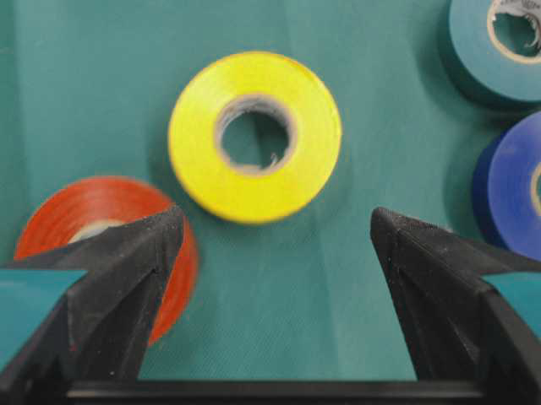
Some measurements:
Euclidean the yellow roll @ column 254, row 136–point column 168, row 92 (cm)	4.6
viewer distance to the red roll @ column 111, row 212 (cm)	22.6
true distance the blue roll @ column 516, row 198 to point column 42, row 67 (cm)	22.4
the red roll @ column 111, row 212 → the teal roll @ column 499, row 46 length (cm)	18.6
